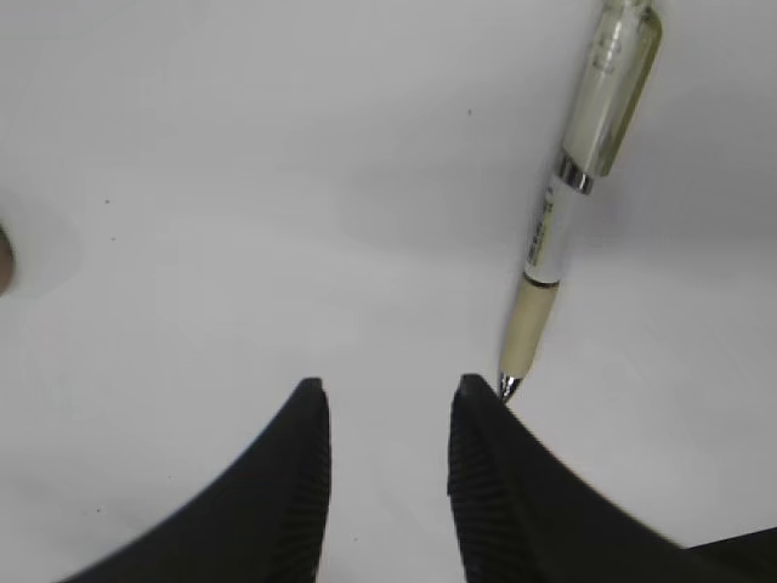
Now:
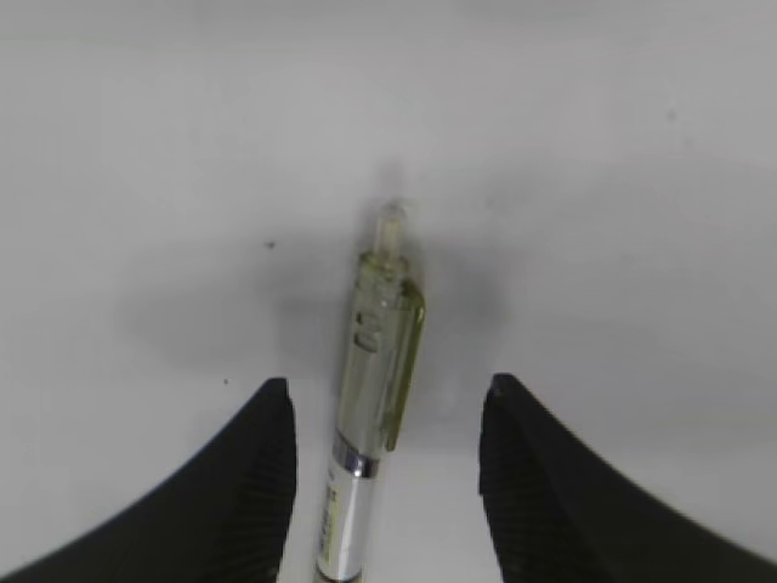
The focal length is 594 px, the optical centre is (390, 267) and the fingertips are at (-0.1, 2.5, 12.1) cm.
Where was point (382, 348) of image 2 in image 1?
[619, 67]
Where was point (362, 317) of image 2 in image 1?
[604, 41]
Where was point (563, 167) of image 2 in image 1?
out of view
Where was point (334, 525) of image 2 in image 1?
[546, 234]
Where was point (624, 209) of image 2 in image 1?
out of view
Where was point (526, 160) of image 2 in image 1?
out of view
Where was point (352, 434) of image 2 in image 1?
[578, 149]
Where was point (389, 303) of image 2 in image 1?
[631, 26]
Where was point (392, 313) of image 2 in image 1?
[633, 37]
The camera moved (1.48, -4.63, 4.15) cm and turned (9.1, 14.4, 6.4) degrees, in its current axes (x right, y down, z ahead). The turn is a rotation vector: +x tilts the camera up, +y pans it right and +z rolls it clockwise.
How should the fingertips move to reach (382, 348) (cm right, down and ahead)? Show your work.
Same point in image 1: (619, 67)
Lens distortion: small
Without the rotation = (619, 67) rotated by (-9.1, -14.4, -6.4) degrees = (438, 162)
Shift in y = 162 - 348 = -186 px
Pixels from centre = 162 - 267 = -105 px
Depth = (focal length * move down - pixels from centre * move ahead) / shift = (594 * (-4.63) - (-105) * 4.15) / (-186) = (-2750.22 - (-435.75)) / (-186) = -2314.47 / (-186) = 12.4 cm
Right of the camera = (x - centre x) * depth / focal length = (382 - 390) * 12.4 / 594 = -0.2 cm
Down from the camera = (y - centre y) * depth / focal length = (348 - 267) * 12.4 / 594 = 1.7 cm
From the fingertips = (right, down, depth) - fingertips = (-0.2, 1.7, 12.4) - (-0.1, 2.5, 12.1) = (-0.1, -0.8, 0.3) cm
Between the fingers? maybe
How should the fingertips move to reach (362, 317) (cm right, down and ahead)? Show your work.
Same point in image 1: (604, 41)
Lens distortion: small
Without the rotation = (604, 41) rotated by (-9.1, -14.4, -6.4) degrees = (422, 140)
Shift in y = 140 - 317 = -177 px
Pixels from centre = 140 - 267 = -127 px
Depth = (focal length * move down - pixels from centre * move ahead) / shift = (594 * (-4.63) - (-127) * 4.15) / (-177) = (-2750.22 - (-527.05)) / (-177) = -2223.17 / (-177) = 12.6 cm
Right of the camera = (x - centre x) * depth / focal length = (362 - 390) * 12.6 / 594 = -0.6 cm
Down from the camera = (y - centre y) * depth / focal length = (317 - 267) * 12.6 / 594 = 1.1 cm
From the fingertips = (right, down, depth) - fingertips = (-0.6, 1.1, 12.6) - (-0.1, 2.5, 12.1) = (-0.5, -1.4, 0.5) cm
Between the fingers? maybe
